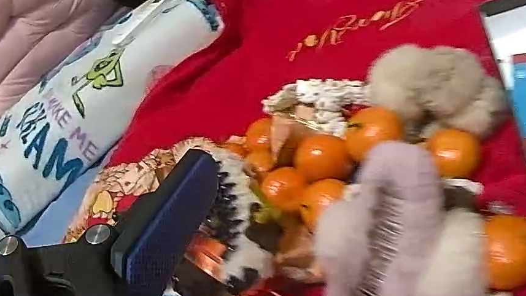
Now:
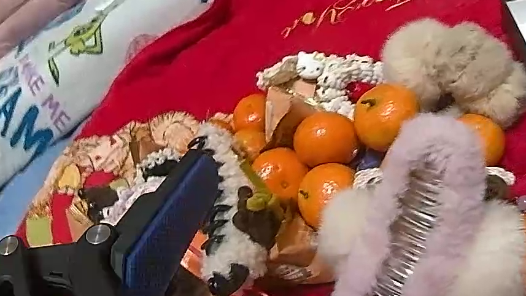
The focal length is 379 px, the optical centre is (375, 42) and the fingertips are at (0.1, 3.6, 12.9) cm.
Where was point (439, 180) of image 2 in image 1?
[401, 195]
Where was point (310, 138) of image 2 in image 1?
[308, 158]
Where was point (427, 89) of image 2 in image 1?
[409, 109]
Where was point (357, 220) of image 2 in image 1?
[342, 228]
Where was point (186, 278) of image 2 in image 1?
[209, 282]
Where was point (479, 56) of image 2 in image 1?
[454, 76]
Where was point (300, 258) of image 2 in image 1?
[300, 261]
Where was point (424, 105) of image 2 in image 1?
[408, 123]
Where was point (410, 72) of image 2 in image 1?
[392, 95]
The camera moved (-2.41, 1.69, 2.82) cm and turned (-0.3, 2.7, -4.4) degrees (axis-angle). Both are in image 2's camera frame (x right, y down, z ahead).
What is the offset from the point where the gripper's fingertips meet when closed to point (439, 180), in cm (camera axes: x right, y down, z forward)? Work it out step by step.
In image 1: (401, 195)
Lens distortion: small
Corrected for the turn = (401, 195) rotated by (0.3, -2.7, 4.4) degrees = (371, 193)
Parallax in x = 371 - 439 = -68 px
Pixels from centre = 371 - 375 = -4 px
Depth = (focal length × move right - pixels from centre × move ahead) / parallax = (379 × (-2.41) - (-4) × 2.82) / (-68) = (-913.39 - (-11.28)) / (-68) = -902.11 / (-68) = 13.3 cm
Right of the camera ≈ 2.4 cm
Down from the camera ≈ 5.2 cm
Offset = (right, down, depth) - fingertips = (2.4, 5.2, 13.3) - (0.1, 3.6, 12.9) = (2.3, 1.6, 0.4) cm
Between the fingers? maybe
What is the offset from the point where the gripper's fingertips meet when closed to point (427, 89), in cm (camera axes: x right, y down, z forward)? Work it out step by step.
In image 1: (409, 109)
Lens distortion: small
Corrected for the turn = (409, 109) rotated by (0.3, -2.7, 4.4) degrees = (386, 108)
Parallax in x = 386 - 427 = -41 px
Pixels from centre = 386 - 375 = 11 px
Depth = (focal length × move right - pixels from centre × move ahead) / parallax = (379 × (-2.41) - 11 × 2.82) / (-41) = (-913.39 - 31.02) / (-41) = -944.41 / (-41) = 23.0 cm
Right of the camera = (x - centre x) × depth / focal length = (427 - 375) × 23.0 / 379 = 3.2 cm
Down from the camera = (y - centre y) × depth / focal length = (89 - 42) × 23.0 / 379 = 2.9 cm
Offset = (right, down, depth) - fingertips = (3.2, 2.9, 23.0) - (0.1, 3.6, 12.9) = (3.1, -0.7, 10.1) cm
Between the fingers? no
